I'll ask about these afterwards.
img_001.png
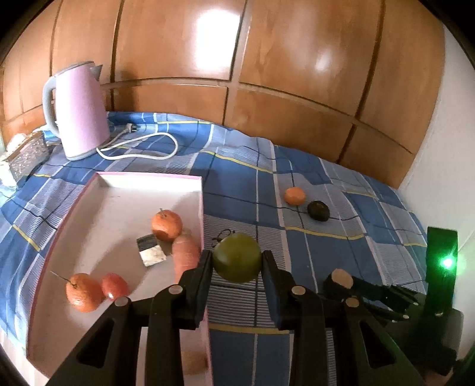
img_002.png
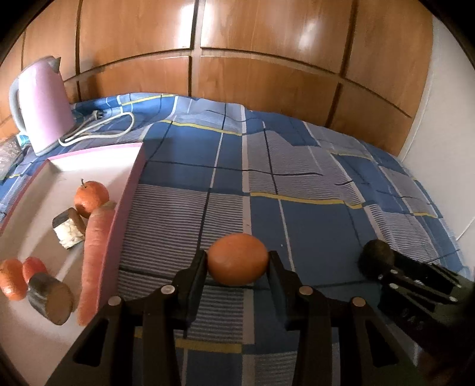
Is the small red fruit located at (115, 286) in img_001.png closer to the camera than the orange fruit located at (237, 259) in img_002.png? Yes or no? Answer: No
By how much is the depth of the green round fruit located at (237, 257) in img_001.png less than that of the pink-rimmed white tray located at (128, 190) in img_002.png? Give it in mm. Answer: 45
